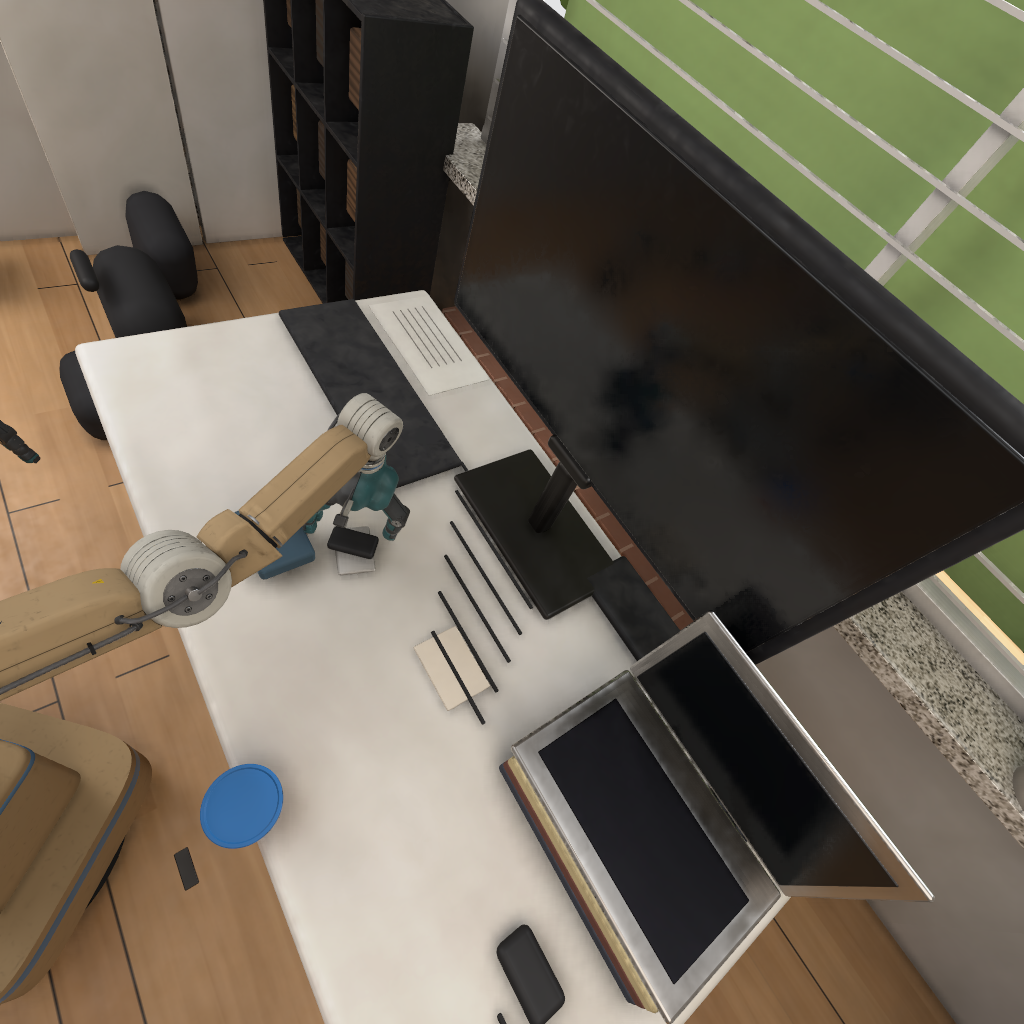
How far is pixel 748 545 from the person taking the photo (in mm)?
741

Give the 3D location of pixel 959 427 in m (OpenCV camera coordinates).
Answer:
(0.408, -0.077, 0.504)

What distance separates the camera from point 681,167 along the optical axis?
639 millimetres

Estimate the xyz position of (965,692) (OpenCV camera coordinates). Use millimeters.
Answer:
(923, 368, 1125)

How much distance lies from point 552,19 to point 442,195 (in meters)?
1.243

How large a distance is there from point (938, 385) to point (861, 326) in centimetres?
8.9

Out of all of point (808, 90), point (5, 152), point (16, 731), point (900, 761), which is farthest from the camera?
point (5, 152)

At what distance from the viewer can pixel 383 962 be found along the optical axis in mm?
762

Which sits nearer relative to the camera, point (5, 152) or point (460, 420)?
point (460, 420)

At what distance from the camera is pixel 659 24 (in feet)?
4.613

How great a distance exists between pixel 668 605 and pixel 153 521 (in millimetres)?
1459

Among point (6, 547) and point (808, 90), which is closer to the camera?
point (808, 90)

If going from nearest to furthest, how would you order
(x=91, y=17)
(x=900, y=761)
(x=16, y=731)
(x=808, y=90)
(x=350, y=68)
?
(x=808, y=90)
(x=16, y=731)
(x=900, y=761)
(x=350, y=68)
(x=91, y=17)

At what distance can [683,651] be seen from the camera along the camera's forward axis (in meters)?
0.836

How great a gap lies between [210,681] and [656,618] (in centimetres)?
83.6

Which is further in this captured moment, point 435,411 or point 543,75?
point 435,411

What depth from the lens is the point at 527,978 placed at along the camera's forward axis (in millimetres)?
774

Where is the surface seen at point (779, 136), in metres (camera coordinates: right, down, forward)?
(0.614, -0.862, 1.267)

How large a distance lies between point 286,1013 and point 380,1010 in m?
0.761

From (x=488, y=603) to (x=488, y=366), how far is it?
1.363m

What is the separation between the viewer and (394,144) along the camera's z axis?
1638mm

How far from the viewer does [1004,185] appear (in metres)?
0.996

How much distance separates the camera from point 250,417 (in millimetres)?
1184
